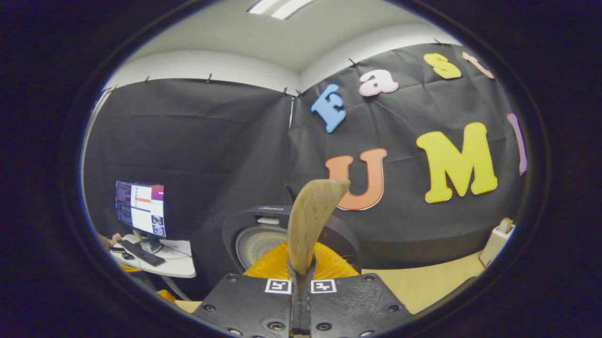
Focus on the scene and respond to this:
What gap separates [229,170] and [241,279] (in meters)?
0.89

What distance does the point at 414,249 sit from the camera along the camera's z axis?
0.44 m

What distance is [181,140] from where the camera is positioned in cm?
68.2

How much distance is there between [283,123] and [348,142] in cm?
59.2

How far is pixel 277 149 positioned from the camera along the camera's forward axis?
3.469 feet

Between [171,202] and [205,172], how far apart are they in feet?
1.02

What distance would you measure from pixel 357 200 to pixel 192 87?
1.30m

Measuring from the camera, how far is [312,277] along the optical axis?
7.8cm

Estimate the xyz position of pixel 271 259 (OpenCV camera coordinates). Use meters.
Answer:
(-0.020, 0.063, 0.097)

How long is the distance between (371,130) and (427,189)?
41.5cm

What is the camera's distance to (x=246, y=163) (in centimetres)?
91.9

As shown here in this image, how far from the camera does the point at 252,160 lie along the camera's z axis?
3.097 feet

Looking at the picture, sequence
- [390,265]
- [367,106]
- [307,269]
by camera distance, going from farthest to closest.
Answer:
[367,106]
[390,265]
[307,269]

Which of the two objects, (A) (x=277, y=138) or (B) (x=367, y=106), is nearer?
(B) (x=367, y=106)

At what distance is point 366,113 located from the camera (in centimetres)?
68.8

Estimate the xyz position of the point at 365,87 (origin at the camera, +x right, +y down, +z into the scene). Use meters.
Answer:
(0.382, -0.625, 0.672)

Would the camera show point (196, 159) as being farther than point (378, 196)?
Yes

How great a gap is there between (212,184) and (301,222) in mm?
889

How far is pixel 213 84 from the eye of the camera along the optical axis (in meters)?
0.76

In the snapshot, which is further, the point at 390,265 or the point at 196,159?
the point at 196,159

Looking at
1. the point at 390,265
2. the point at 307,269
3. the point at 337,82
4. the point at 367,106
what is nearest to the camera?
the point at 307,269

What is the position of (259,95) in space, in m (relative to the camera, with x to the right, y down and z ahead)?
(-0.308, -0.774, 1.000)

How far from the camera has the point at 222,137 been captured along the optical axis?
831 millimetres
